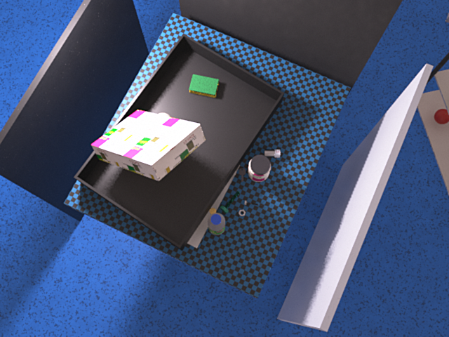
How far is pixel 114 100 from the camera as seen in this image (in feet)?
6.858

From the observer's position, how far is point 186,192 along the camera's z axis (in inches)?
62.69

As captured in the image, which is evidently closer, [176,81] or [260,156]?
[260,156]

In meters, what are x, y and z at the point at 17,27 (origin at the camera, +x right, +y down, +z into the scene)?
(-1.100, -0.752, 2.625)

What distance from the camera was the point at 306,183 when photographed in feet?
5.256

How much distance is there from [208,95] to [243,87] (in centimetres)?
12.3

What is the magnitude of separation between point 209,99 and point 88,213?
0.547 m

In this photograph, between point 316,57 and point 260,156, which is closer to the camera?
point 260,156

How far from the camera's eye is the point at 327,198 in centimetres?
237.0

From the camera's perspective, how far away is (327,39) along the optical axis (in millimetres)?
1611

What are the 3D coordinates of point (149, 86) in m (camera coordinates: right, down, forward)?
(-0.251, -0.274, 1.639)

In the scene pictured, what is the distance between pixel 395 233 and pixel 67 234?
154.4cm

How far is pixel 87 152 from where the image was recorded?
206.2cm

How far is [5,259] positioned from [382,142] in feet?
5.781

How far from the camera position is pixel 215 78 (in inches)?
65.81

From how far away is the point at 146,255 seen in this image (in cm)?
229.9

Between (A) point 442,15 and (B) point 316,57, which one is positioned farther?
(A) point 442,15

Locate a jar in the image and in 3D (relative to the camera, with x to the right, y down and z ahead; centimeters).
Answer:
(259, 168), at (10.7, -0.1, 151.8)

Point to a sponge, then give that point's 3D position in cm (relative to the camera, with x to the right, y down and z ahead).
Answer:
(203, 86), at (-7.0, -27.8, 166.5)
